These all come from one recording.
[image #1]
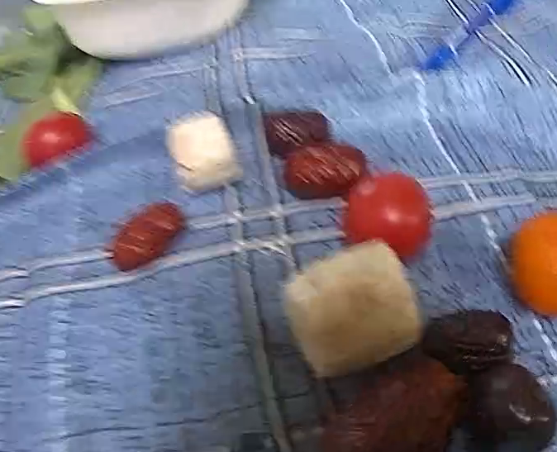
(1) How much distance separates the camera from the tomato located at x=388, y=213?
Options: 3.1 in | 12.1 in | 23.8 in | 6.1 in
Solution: 6.1 in
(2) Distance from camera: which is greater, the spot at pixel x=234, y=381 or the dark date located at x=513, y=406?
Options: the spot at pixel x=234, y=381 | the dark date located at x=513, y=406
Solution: the spot at pixel x=234, y=381
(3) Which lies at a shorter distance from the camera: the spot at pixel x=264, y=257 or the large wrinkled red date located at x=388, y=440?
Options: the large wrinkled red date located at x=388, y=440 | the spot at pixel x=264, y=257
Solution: the large wrinkled red date located at x=388, y=440
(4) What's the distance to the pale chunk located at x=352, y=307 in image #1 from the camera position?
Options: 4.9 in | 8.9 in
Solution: 4.9 in
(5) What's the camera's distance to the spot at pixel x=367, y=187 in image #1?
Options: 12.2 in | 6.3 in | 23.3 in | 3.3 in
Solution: 6.3 in
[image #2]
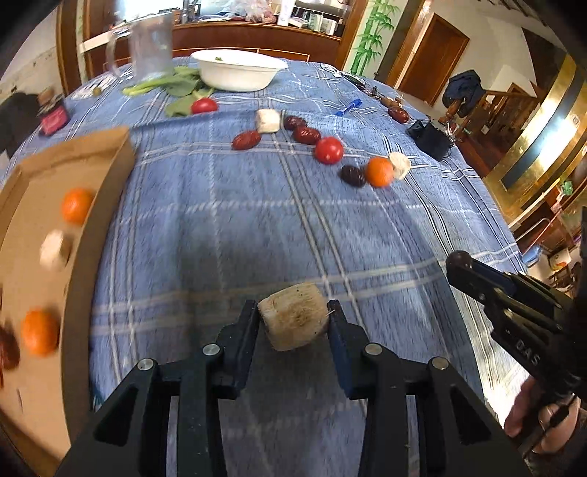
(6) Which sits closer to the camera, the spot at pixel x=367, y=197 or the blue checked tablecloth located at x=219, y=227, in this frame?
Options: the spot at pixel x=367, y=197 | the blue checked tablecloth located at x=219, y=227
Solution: the blue checked tablecloth located at x=219, y=227
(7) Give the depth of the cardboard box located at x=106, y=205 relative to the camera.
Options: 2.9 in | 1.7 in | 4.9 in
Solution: 4.9 in
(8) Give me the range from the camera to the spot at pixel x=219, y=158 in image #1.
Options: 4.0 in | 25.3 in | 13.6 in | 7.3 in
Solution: 7.3 in
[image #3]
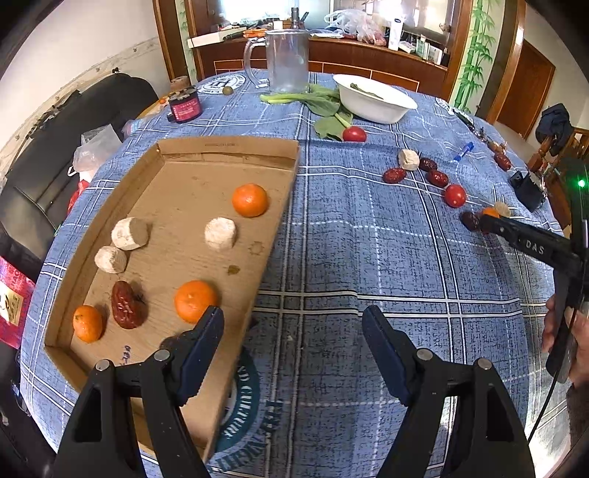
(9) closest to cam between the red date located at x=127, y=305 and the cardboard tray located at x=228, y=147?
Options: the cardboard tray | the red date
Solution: the red date
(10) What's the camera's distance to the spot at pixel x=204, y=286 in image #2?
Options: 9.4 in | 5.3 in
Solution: 5.3 in
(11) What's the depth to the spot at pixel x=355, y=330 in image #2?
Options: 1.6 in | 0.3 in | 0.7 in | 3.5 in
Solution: 3.5 in
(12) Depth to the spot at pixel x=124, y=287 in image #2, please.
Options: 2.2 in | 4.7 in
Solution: 4.7 in
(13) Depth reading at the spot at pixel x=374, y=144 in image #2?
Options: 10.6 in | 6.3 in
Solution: 10.6 in
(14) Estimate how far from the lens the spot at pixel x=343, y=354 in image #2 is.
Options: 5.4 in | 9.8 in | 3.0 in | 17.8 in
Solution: 3.0 in
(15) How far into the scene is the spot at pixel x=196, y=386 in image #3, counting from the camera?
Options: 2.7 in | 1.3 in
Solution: 2.7 in
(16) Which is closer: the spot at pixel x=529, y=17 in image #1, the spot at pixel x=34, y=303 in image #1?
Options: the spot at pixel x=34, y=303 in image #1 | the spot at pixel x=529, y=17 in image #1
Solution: the spot at pixel x=34, y=303 in image #1
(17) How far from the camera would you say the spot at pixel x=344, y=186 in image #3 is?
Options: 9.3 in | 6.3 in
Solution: 9.3 in
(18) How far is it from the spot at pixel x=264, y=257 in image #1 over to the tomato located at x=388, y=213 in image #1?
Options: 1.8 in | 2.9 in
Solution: 1.8 in
